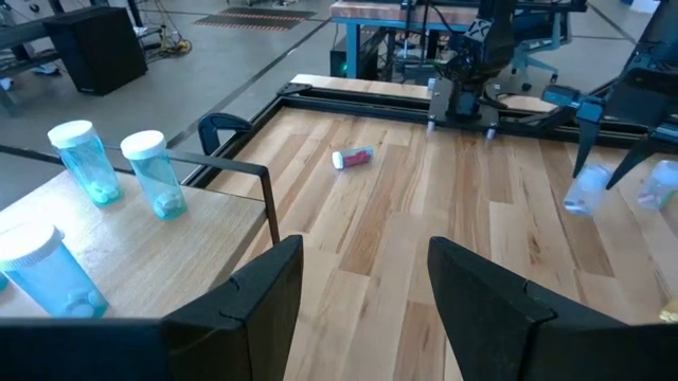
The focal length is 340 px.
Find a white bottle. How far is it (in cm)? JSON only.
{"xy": [583, 201], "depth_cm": 43.3}
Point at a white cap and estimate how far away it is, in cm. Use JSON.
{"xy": [144, 144], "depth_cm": 22.3}
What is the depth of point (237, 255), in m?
0.234
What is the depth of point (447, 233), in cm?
43.7
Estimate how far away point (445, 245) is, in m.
0.097
